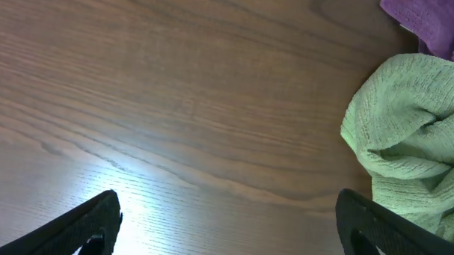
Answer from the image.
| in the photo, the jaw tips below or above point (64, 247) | above |
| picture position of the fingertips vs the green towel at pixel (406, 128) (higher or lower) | lower |
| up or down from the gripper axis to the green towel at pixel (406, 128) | down |
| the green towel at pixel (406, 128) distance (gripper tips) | 27.2 cm |
